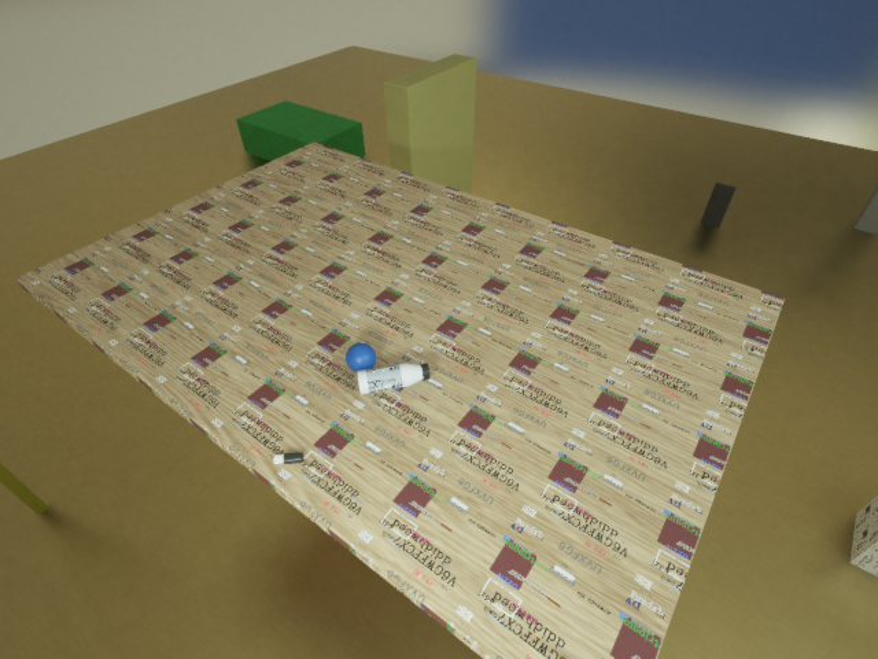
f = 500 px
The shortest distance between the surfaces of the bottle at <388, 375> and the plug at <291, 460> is 14 cm.
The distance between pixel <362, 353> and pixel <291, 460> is 22 cm.
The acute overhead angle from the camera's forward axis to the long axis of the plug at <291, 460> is 86 deg.
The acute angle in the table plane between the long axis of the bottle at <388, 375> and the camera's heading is 78 deg.
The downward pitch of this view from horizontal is 43 deg.
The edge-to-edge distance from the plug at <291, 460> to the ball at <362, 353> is 18 cm.
